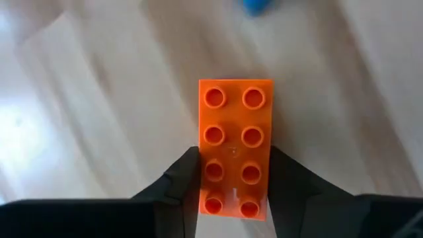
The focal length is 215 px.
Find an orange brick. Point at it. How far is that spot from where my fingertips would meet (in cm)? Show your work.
Where the fingertips would meet: pixel (233, 158), depth: about 11.0 cm
Orange brick: pixel (234, 145), depth: about 8.8 cm
Forward = object depth - fingertip depth = 8.8 - 11.0 = -2.2 cm
Right of the fingertips: about -0.1 cm
Down from the fingertips: about -0.9 cm
Total distance = sqrt(forward^2 + right^2 + down^2) = sqrt((-2.2)^2 + (-0.1)^2 + (-0.9)^2) = 2.4 cm
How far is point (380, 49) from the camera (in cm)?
9.1
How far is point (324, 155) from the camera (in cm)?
10.0
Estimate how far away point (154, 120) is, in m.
0.115
